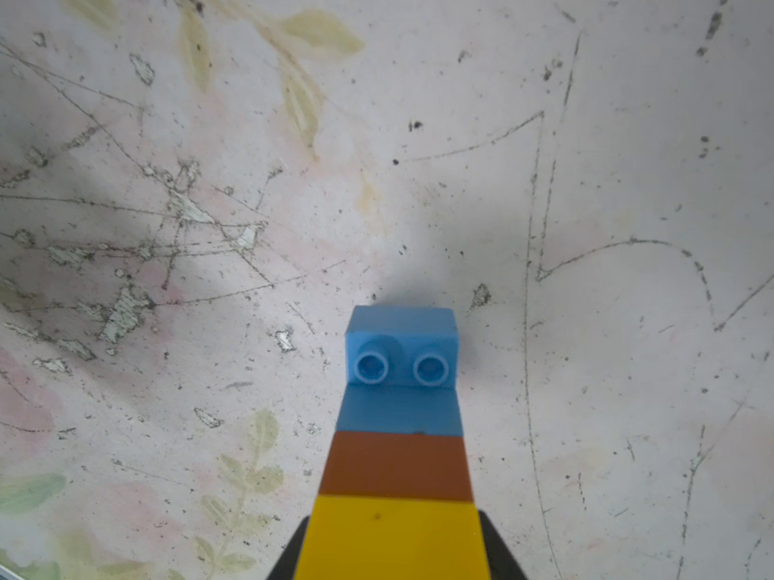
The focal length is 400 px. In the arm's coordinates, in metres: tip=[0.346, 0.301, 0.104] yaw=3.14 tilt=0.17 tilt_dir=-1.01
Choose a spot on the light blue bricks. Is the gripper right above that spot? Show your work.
Light blue bricks: pixel (401, 359)
Going straight down, the gripper lands at: (409, 368)
Offset right in the image ≈ 0.001 m
Offset up in the image ≈ 0.032 m
Image right, in the arm's axes = (cos(yaw), sin(yaw)) = (cos(3.14), sin(3.14)) = (-1.000, 0.002)
Image up, in the arm's axes = (-sin(yaw), cos(yaw)) = (-0.002, -1.000)
Move = offset right × image right + offset up × image up = 0.001 × (-1.000, 0.002) + 0.032 × (-0.002, -1.000) = (-0.001, -0.032) m
Goal = tip + move = (0.346, 0.301) + (-0.001, -0.032) = (0.345, 0.269) m
Length of the move = √((-0.001)² + (-0.032)²) = 0.032 m
Lined up (within 0.02 m)? 0.032 ≥ 0.02, so no
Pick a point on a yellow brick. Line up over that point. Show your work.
Yellow brick: pixel (394, 553)
Going straight down, the gripper lands at: (409, 368)
Offset right in the image ≈ 0.003 m
Offset up in the image ≈ 0.018 m, ignoring height (the point only appears below the landing spot because of the viewpoint)
Image right, in the arm's axes = (cos(yaw), sin(yaw)) = (cos(3.14), sin(3.14)) = (-1.000, 0.002)
Image up, in the arm's axes = (-sin(yaw), cos(yaw)) = (-0.002, -1.000)
Move = offset right × image right + offset up × image up = 0.003 × (-1.000, 0.002) + 0.018 × (-0.002, -1.000) = (-0.003, -0.018) m
Goal = tip + move = (0.346, 0.301) + (-0.003, -0.018) = (0.343, 0.283) m
Length of the move = √((-0.003)² + (-0.018)²) = 0.018 m
Lined up before moving (within 0.02 m)? 0.018 < 0.02, so yes
